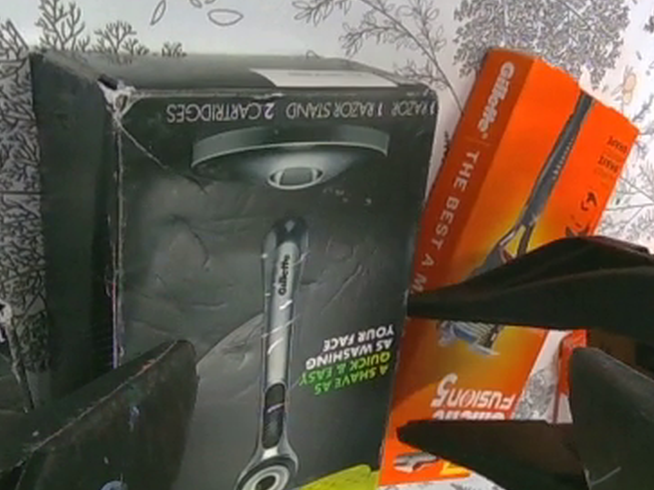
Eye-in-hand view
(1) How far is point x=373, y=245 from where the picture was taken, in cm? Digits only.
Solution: 21.2
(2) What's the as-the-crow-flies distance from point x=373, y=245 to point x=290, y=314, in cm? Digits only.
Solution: 3.2
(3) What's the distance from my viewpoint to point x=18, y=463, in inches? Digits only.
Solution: 3.4
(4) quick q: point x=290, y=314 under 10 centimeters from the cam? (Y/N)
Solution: N
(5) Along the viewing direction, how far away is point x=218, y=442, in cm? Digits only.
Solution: 20.5
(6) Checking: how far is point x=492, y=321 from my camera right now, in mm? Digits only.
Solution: 242
